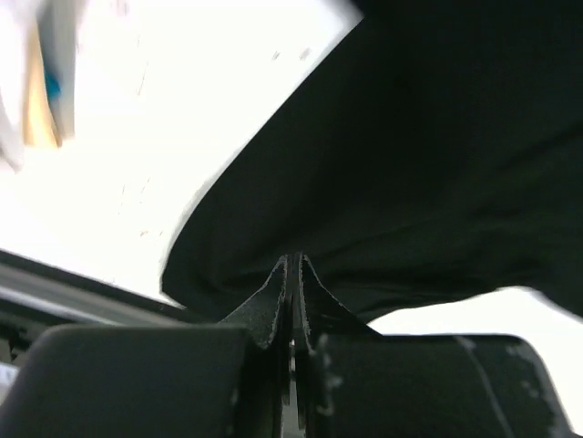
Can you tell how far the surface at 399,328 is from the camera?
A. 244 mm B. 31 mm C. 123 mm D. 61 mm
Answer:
A. 244 mm
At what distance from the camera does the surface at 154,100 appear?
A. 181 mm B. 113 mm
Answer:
A. 181 mm
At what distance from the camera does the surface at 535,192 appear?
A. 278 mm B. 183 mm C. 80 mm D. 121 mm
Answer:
B. 183 mm
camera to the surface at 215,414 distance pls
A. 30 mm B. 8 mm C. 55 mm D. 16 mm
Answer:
A. 30 mm
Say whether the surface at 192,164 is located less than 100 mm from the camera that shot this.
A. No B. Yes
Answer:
A. No
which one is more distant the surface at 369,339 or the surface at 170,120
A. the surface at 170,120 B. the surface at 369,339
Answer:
A. the surface at 170,120
